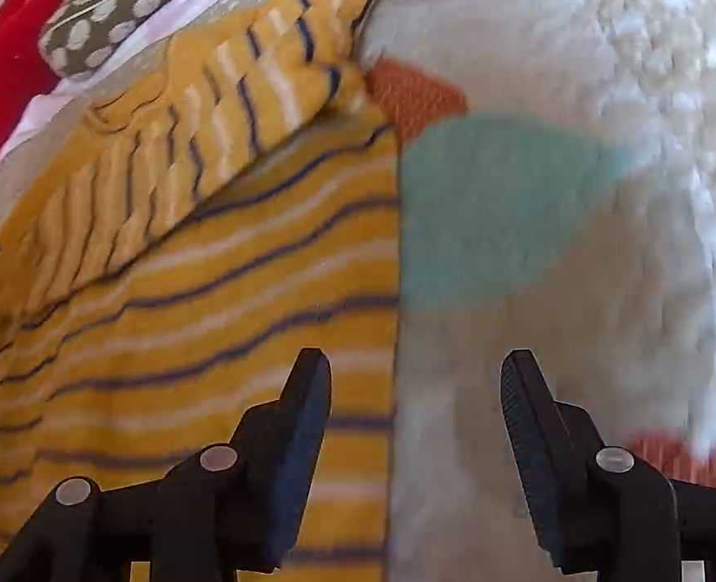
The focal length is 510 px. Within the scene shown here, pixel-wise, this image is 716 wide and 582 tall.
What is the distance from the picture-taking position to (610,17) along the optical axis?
0.595 feet

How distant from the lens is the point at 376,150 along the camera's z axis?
21.9cm

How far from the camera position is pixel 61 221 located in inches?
14.13

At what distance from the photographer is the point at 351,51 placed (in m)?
0.264

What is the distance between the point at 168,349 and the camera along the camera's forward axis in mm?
232

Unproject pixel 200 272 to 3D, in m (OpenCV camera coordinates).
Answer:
(-0.078, -0.008, 0.243)

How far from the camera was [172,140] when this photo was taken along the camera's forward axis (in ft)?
1.012

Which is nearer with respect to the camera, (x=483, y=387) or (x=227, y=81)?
(x=483, y=387)

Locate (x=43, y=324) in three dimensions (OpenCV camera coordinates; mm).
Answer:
(-231, 31, 319)

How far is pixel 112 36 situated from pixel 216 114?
0.442m

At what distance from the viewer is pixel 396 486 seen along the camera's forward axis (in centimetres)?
15.7

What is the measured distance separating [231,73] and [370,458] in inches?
9.66

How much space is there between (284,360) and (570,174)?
0.127 m

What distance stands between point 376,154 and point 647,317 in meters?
0.134

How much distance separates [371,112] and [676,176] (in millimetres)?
145

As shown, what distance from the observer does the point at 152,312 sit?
0.817 ft

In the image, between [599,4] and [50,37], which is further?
[50,37]

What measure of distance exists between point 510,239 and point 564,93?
0.069 meters

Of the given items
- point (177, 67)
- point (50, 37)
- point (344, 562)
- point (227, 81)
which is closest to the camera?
point (344, 562)

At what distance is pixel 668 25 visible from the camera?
0.537 ft

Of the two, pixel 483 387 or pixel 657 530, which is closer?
pixel 657 530

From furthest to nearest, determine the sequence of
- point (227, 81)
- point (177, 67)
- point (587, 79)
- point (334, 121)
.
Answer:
point (177, 67), point (227, 81), point (334, 121), point (587, 79)

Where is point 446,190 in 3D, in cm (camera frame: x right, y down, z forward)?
(3.5, -3.9, 19.3)
